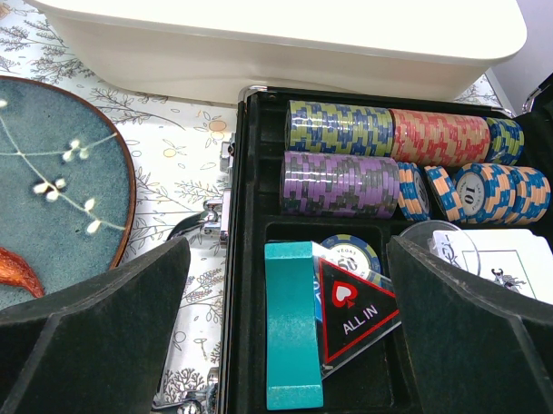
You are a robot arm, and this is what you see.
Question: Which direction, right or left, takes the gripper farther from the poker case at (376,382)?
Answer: left

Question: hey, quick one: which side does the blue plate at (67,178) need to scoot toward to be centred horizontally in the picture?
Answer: right

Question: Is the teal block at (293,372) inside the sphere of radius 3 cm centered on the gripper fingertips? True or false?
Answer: false

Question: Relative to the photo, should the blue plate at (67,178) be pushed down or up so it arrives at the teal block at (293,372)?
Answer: down

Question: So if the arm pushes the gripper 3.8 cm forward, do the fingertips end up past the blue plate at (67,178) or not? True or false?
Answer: false

